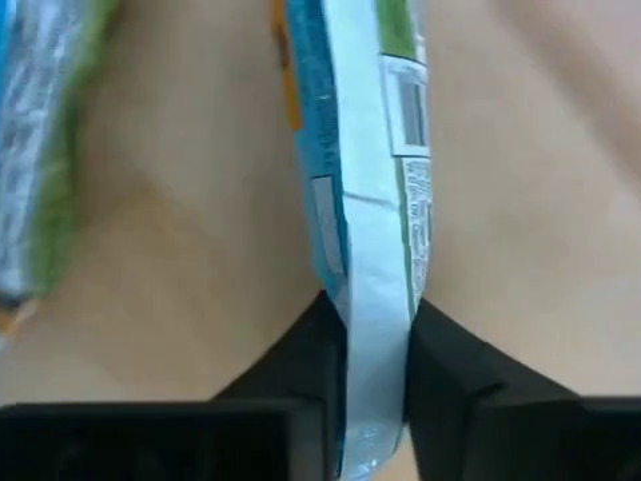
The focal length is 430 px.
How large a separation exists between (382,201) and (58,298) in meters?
0.09

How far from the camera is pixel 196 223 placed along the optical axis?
0.11 m

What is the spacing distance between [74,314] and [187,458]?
0.10 meters

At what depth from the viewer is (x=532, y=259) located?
0.11 meters

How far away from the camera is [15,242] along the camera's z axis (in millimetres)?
88

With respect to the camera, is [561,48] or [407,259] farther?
[561,48]

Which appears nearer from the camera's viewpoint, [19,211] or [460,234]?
[19,211]

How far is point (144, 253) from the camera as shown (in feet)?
0.37

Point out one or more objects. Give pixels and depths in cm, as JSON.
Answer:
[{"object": "granola bar", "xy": [363, 201], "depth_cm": 7.9}]

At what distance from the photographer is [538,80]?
0.337 feet

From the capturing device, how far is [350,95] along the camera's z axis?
0.254 feet

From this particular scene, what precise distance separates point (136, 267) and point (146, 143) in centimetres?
3.1

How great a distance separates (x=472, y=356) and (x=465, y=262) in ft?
0.14

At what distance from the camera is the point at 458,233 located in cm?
10.9

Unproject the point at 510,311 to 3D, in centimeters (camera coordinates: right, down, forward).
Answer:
(4.9, 1.9, 11.1)

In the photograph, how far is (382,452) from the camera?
9.0 centimetres

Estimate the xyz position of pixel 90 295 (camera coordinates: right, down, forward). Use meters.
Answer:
(-0.059, 0.014, 0.114)
